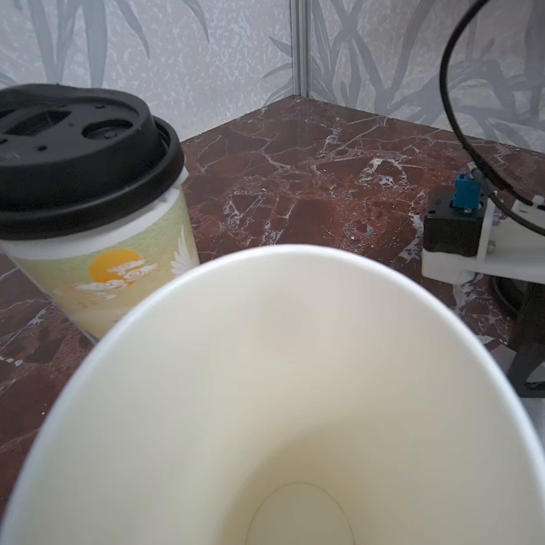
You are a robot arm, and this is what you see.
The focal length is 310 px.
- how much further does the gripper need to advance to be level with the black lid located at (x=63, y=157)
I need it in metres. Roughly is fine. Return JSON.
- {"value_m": 0.05}
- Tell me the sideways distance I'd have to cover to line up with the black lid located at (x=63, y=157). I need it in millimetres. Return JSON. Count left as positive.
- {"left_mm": 77}
